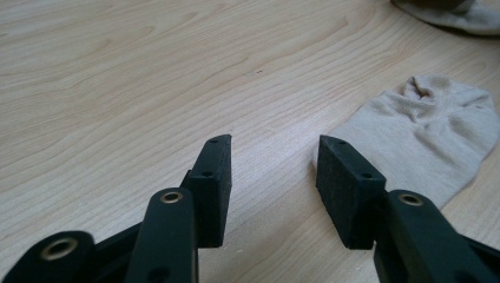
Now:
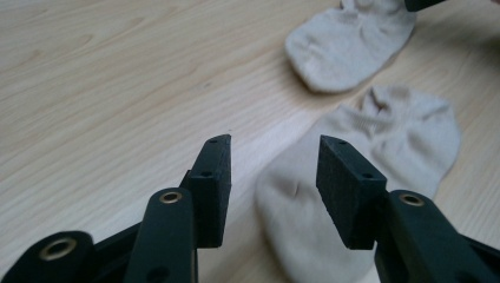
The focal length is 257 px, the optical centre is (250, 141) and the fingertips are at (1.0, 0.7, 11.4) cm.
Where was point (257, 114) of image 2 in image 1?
[308, 98]
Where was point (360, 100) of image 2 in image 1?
[401, 88]
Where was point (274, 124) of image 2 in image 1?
[323, 106]
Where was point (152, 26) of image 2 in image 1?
[205, 20]
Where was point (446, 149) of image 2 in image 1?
[487, 132]
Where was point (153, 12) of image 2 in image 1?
[205, 8]
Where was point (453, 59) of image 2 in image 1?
[491, 55]
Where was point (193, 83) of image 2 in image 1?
[247, 69]
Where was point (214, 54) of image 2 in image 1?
[263, 45]
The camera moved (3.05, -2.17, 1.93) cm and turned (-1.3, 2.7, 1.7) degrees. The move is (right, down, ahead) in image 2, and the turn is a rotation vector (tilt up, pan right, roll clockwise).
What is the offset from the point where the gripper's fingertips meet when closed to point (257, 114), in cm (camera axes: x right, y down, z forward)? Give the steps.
Same point in image 1: (308, 98)
Lens distortion: small
Without the rotation = (308, 98) rotated by (1.3, -2.7, -1.7) degrees = (294, 91)
Parallax in x = 294 - 257 = 37 px
Pixels from centre = 294 - 250 = 44 px
Depth = (focal length · move right - pixels from centre · move ahead) / parallax = (257 · 3.05 - 44 · 1.93) / 37 = (783.85 - 84.92) / 37 = 698.93 / 37 = 18.9 cm
Right of the camera = (x - centre x) · depth / focal length = (257 - 250) · 18.9 / 257 = 0.5 cm
Down from the camera = (y - centre y) · depth / focal length = (114 - 141) · 18.9 / 257 = -2.0 cm
Offset = (right, down, depth) - fingertips = (0.5, -2.0, 18.9) - (1.0, 0.7, 11.4) = (-0.5, -2.7, 7.5) cm
Would the fingertips close on that exact spot? no
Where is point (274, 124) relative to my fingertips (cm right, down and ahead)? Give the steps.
Same point in image 1: (323, 106)
Lens distortion: small
Without the rotation = (323, 106) rotated by (1.3, -2.7, -1.7) degrees = (309, 99)
Parallax in x = 309 - 274 = 35 px
Pixels from centre = 309 - 250 = 59 px
Depth = (focal length · move right - pixels from centre · move ahead) / parallax = (257 · 3.05 - 59 · 1.93) / 35 = (783.85 - 113.87) / 35 = 669.98 / 35 = 19.1 cm
Right of the camera = (x - centre x) · depth / focal length = (274 - 250) · 19.1 / 257 = 1.8 cm
Down from the camera = (y - centre y) · depth / focal length = (124 - 141) · 19.1 / 257 = -1.3 cm
Offset = (right, down, depth) - fingertips = (1.8, -1.3, 19.1) - (1.0, 0.7, 11.4) = (0.8, -2.0, 7.7) cm
Would the fingertips close on that exact spot? no
